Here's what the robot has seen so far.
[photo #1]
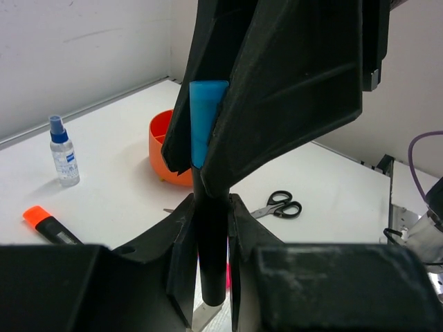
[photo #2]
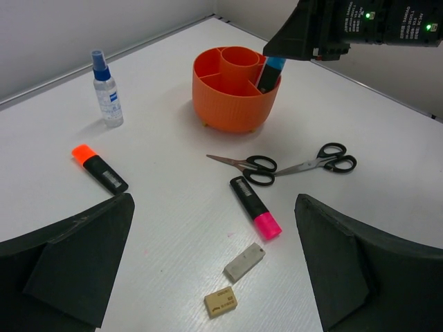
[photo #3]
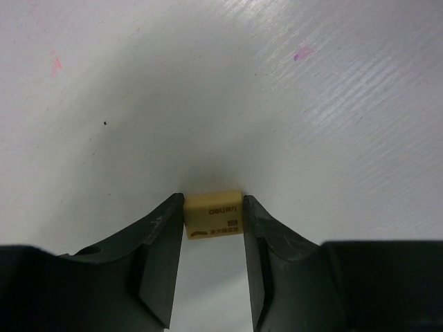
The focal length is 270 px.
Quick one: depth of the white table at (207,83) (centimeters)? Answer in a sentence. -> That's 12.5 centimeters.
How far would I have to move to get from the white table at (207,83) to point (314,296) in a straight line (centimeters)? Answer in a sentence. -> They're about 10.5 centimeters apart.
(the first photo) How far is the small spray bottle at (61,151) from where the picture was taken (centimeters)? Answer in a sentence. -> I'd say 41.4 centimeters.
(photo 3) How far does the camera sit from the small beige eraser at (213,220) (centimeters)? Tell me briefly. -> Around 14.3 centimeters.
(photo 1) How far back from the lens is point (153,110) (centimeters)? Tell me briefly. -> Depth: 69.9 centimeters.
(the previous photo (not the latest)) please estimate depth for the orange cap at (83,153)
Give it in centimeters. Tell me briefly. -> Somewhere near 39.8 centimeters.
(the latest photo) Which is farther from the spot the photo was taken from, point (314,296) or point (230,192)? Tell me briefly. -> point (230,192)
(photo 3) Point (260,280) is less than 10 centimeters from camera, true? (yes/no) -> yes
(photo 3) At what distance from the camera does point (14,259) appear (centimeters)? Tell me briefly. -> Looks like 3.4 centimeters.
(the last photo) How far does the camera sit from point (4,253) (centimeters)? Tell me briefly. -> Approximately 3.3 centimeters.
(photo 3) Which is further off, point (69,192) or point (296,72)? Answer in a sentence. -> I'd go with point (69,192).
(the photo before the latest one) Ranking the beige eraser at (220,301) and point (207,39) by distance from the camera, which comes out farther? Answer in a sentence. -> That's point (207,39).
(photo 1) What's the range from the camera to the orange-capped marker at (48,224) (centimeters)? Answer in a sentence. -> The depth is 38.3 centimeters.
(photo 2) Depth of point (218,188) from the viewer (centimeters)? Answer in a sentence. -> It's roughly 41.0 centimeters from the lens.
